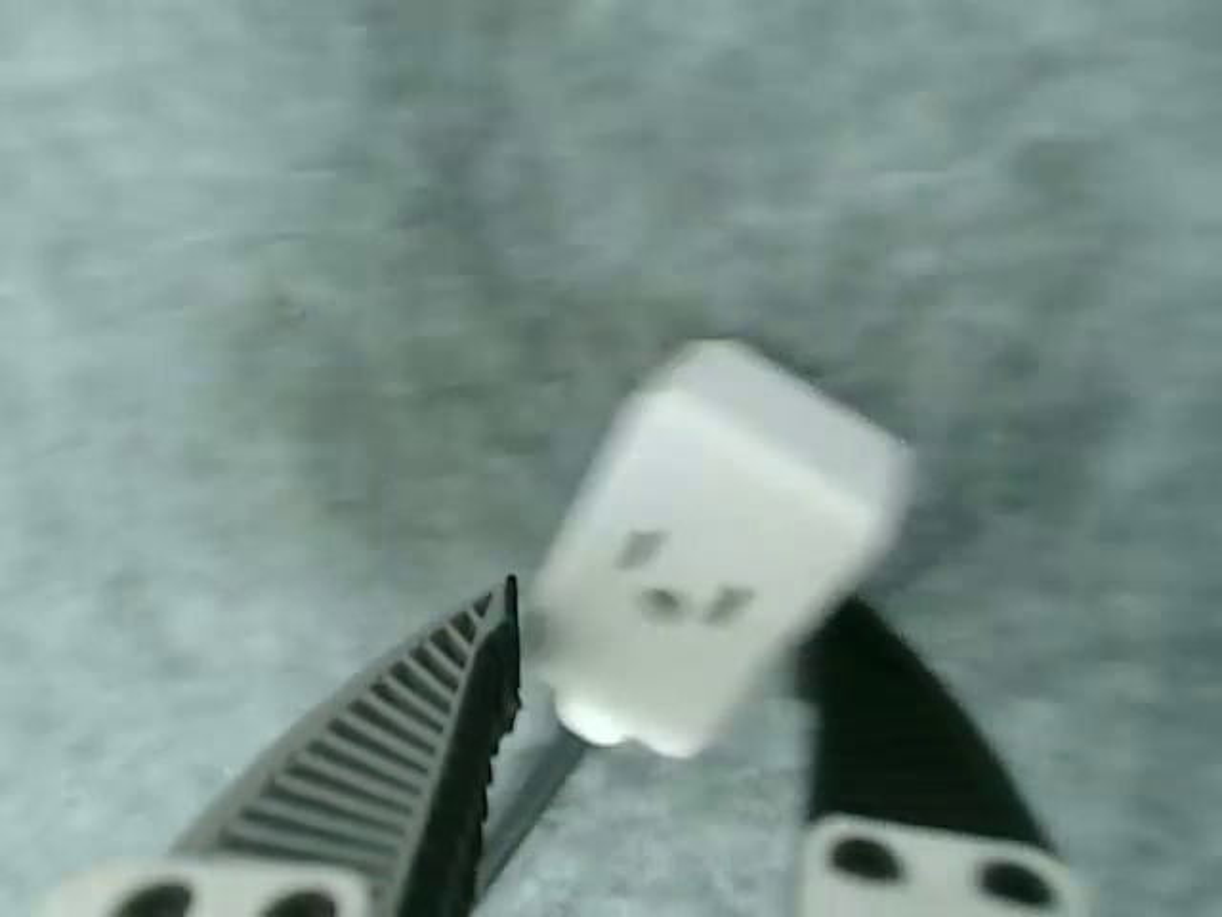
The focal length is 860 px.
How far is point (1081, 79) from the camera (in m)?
0.09
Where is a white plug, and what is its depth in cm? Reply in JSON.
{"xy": [739, 501], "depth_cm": 9.9}
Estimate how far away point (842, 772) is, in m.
0.08
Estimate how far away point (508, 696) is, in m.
0.11
